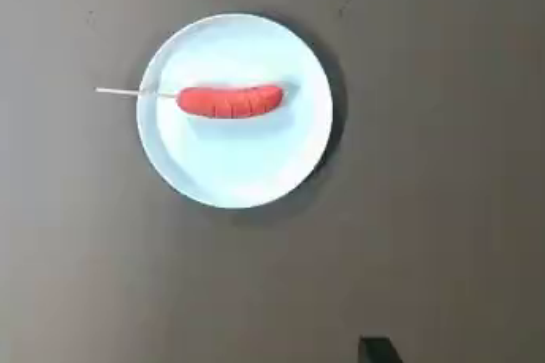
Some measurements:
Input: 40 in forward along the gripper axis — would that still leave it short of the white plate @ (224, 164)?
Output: No
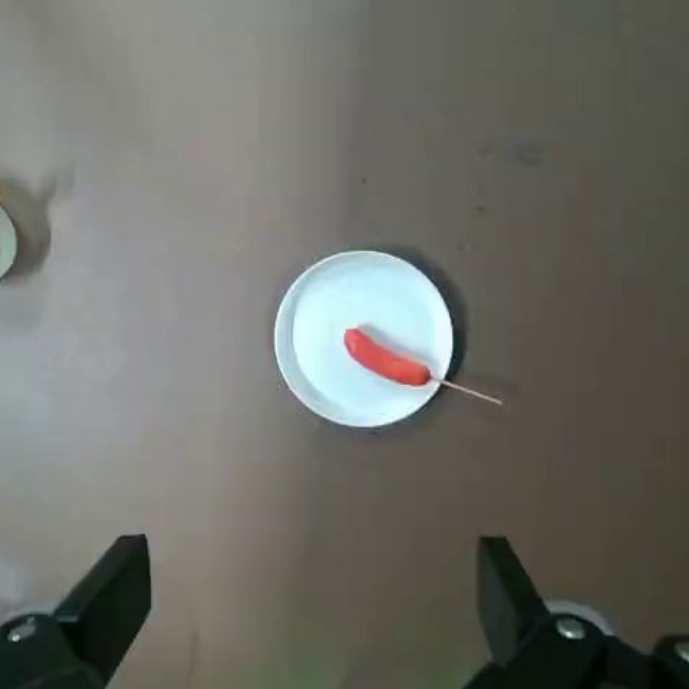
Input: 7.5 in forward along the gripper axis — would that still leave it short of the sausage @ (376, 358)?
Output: Yes
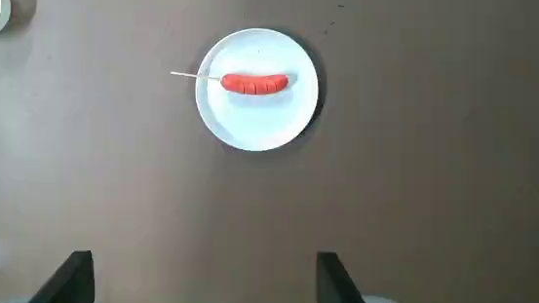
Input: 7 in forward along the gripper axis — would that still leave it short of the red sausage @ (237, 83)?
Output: Yes
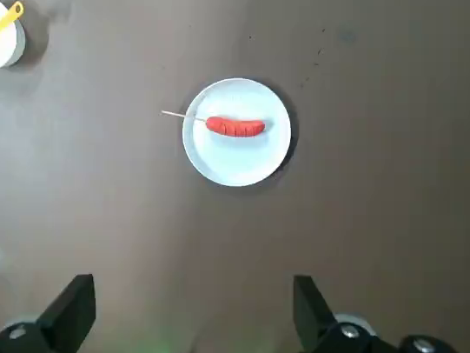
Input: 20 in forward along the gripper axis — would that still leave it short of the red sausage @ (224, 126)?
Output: No
